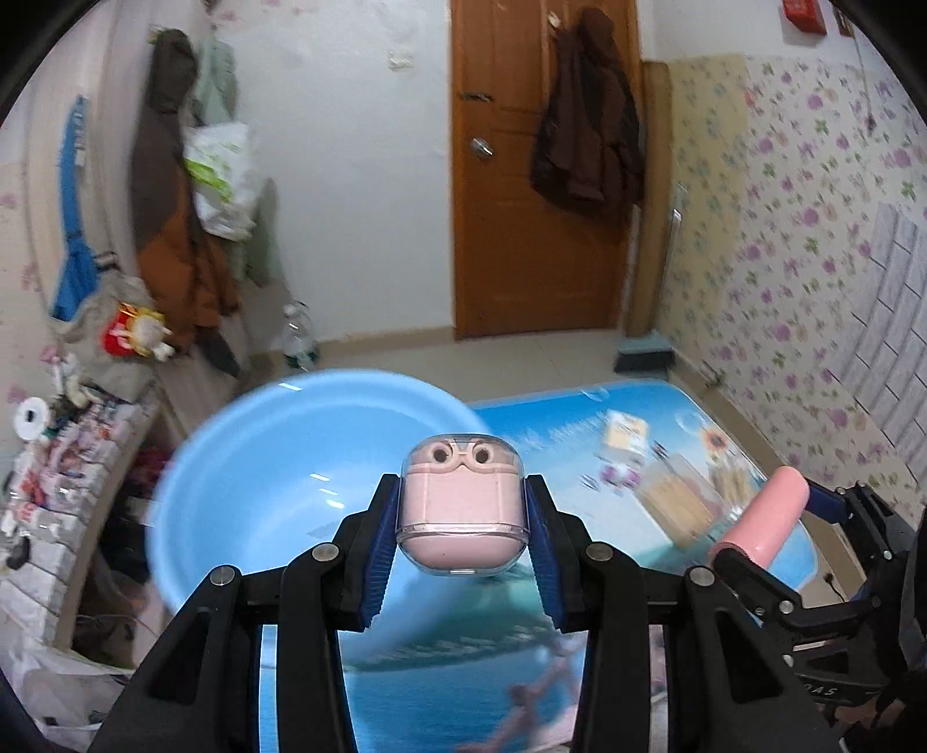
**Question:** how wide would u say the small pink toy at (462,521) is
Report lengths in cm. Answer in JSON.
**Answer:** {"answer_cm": 3.8}

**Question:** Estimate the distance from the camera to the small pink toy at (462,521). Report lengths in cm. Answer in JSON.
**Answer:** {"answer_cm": 9.6}

